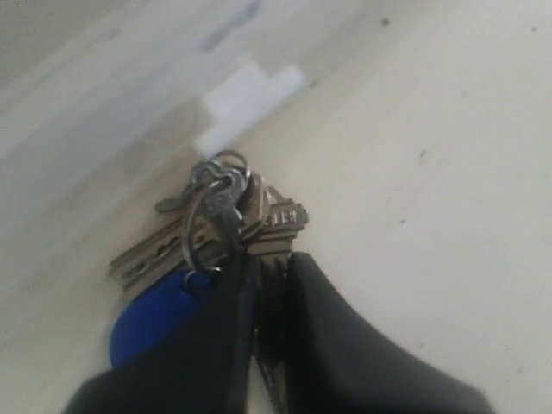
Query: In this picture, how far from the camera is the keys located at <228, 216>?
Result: 11.8 cm
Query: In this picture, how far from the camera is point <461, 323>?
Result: 12.8 cm
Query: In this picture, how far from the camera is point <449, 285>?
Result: 12.9 cm
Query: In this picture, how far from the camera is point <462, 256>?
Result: 13.0 cm
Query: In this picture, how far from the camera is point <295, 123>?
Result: 13.3 cm
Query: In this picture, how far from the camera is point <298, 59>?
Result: 13.5 cm
